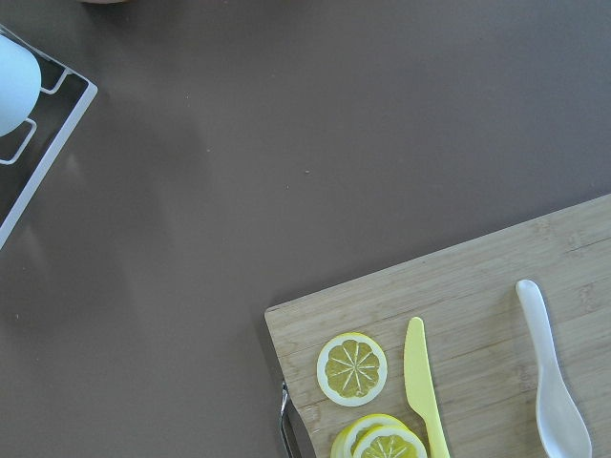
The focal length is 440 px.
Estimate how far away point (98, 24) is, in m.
0.412
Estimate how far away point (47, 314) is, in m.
0.393
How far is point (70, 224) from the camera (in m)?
0.399
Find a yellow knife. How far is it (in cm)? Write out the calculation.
Location: (416, 371)
Endpoints: (406, 392), (433, 387)
Apparent size = √((433 − 406)² + (392 − 387)²) = 27 px
Physical size ≈ 2.2 cm
Distance = focal length × physical size ÷ apparent size = 440 × 2.2 ÷ 27 = 35.9 cm
